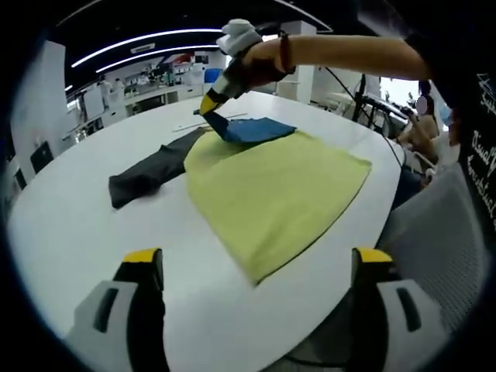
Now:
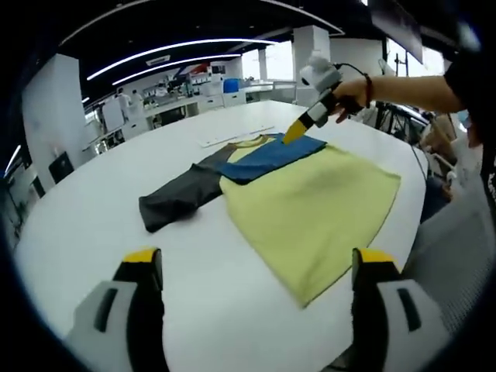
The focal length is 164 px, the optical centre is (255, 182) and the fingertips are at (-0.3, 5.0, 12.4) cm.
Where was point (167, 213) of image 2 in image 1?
[133, 189]
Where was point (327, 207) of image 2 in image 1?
[287, 186]
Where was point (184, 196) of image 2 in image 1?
[149, 173]
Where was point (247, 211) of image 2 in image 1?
[205, 187]
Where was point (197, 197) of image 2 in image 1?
[161, 174]
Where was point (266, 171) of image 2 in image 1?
[229, 152]
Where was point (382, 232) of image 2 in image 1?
[347, 213]
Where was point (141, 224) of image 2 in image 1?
[108, 201]
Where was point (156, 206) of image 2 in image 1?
[123, 183]
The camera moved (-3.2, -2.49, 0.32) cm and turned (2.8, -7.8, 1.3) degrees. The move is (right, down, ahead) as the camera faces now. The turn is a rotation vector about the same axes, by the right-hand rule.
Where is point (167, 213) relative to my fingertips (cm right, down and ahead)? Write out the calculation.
In image 1: (133, 189)
Lens distortion: too large to triangulate
Estimated depth ≈ 25.9 cm
Right of the camera ≈ -15.7 cm
Down from the camera ≈ 5.5 cm
From the fingertips = (right, down, depth) - fingertips = (-15.7, 5.5, 25.9) - (-0.3, 5.0, 12.4) = (-15.4, 0.5, 13.5) cm
Between the fingers? no
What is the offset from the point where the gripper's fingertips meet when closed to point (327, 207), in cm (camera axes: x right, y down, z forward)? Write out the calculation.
In image 1: (287, 186)
Lens distortion: too large to triangulate
Estimated depth ≈ 25.9 cm
Right of the camera ≈ 12.4 cm
Down from the camera ≈ 4.2 cm
From the fingertips = (right, down, depth) - fingertips = (12.4, 4.2, 25.9) - (-0.3, 5.0, 12.4) = (12.7, -0.8, 13.5) cm
Between the fingers? no
